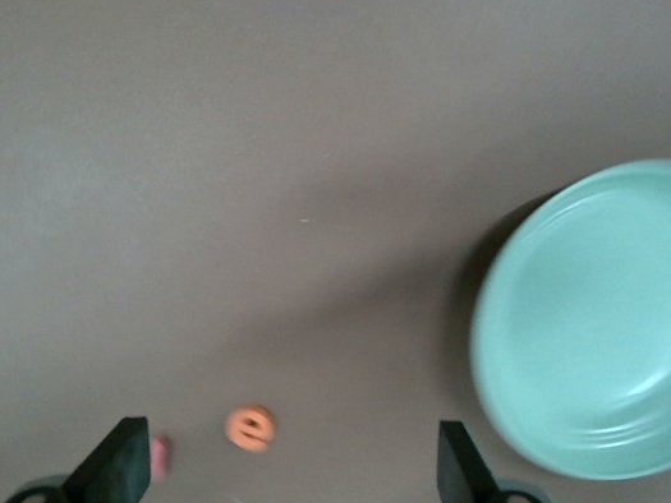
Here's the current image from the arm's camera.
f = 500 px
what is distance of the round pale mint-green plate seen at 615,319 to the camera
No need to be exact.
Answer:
Approximately 32 centimeters.
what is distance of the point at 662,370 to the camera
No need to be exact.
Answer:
Approximately 33 centimeters.
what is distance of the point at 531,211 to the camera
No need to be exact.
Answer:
Approximately 30 centimeters.
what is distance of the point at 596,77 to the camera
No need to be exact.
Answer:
Approximately 30 centimeters.
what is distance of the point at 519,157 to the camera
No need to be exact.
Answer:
Approximately 30 centimeters.
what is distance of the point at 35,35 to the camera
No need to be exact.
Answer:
Approximately 26 centimeters.
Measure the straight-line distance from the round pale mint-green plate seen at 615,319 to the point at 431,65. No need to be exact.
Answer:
Approximately 20 centimeters.
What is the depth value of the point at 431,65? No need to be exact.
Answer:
Approximately 29 centimeters.
